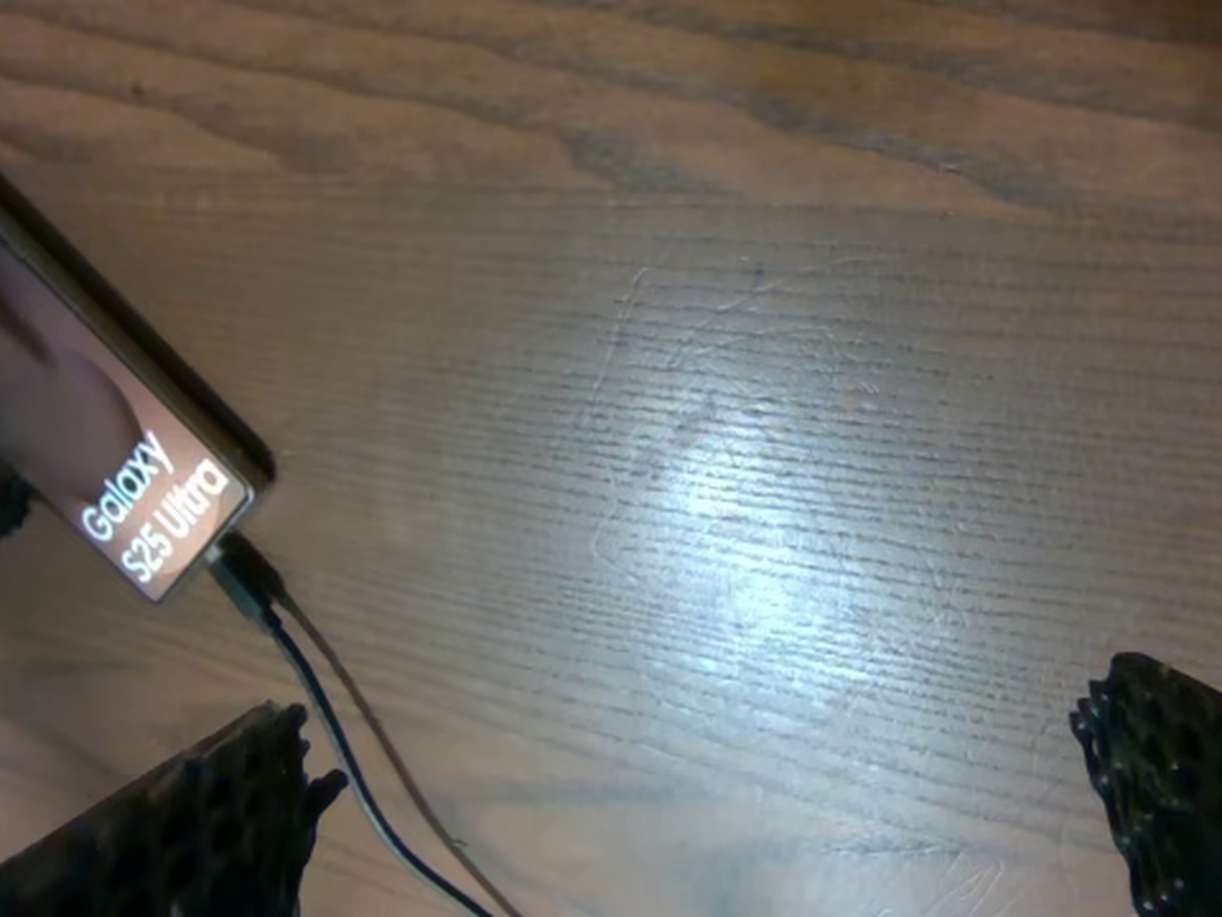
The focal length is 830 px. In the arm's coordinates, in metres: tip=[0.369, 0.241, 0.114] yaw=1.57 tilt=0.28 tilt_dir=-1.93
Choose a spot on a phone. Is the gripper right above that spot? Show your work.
Phone: pixel (90, 436)
Where the gripper would land: (799, 439)
Error right in the picture ≈ -0.219 m
Error up in the picture ≈ -0.015 m
Picture right, in the arm's axes = (cos(yaw), sin(yaw)) = (cos(1.57), sin(1.57)) = (0.001, 1.000)
Picture up, in the arm's axes = (-sin(yaw), cos(yaw)) = (-1.000, 0.001)
Move = error right × picture right + error up × picture up = -0.219 × (0.001, 1.000) + (-0.015) × (-1.000, 0.001) = (0.015, -0.219) m
New position = tip + move = (0.369, 0.241) + (0.015, -0.219) = (0.384, 0.022) m
Distance to move = √(0.015² + (-0.219)²) = 0.220 m
Lined up (within 0.02 m)? 0.220 ≥ 0.02, so no
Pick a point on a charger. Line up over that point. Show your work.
Charger: pixel (332, 714)
Where the gripper would land: (799, 439)
Error right in the picture ≈ -0.157 m
Error up in the picture ≈ -0.116 m
Picture right, in the arm's axes = (cos(yaw), sin(yaw)) = (cos(1.57), sin(1.57)) = (0.001, 1.000)
Picture up, in the arm's axes = (-sin(yaw), cos(yaw)) = (-1.000, 0.001)
Move = error right × picture right + error up × picture up = -0.157 × (0.001, 1.000) + (-0.116) × (-1.000, 0.001) = (0.116, -0.157) m
New position = tip + move = (0.369, 0.241) + (0.116, -0.157) = (0.485, 0.084) m
Distance to move = √(0.116² + (-0.157)²) = 0.195 m
Already lined up (within 0.02 m)? 0.195 ≥ 0.02, so no
